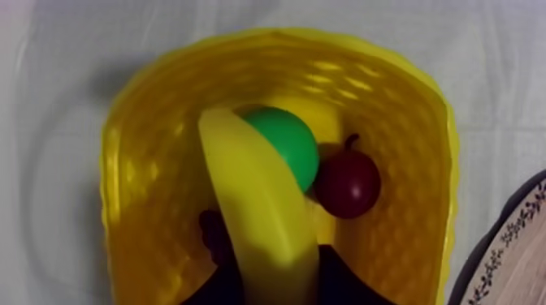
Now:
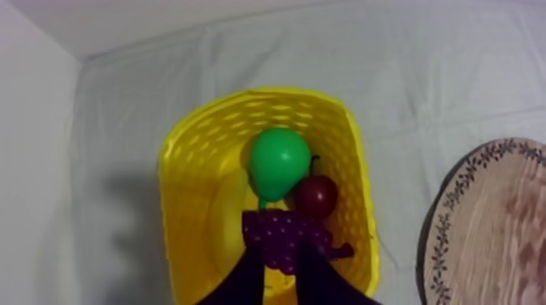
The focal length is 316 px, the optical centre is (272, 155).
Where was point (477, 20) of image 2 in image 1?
out of view
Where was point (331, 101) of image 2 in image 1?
[421, 79]
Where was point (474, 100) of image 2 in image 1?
out of view
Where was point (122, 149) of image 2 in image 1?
[79, 87]
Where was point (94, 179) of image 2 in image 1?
[44, 125]
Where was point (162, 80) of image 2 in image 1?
out of view
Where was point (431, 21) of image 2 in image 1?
out of view
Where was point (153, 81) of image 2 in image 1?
out of view
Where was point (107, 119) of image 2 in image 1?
[66, 43]
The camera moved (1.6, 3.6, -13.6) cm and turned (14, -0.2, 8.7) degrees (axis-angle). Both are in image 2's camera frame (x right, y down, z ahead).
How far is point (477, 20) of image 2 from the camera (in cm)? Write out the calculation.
Match in image 1: out of view, so can't triangulate
Estimated depth ≈ 39.6 cm
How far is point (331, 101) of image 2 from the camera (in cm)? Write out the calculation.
Match in image 1: (421, 79)
Lens distortion: too large to triangulate
Estimated depth ≈ 28.3 cm
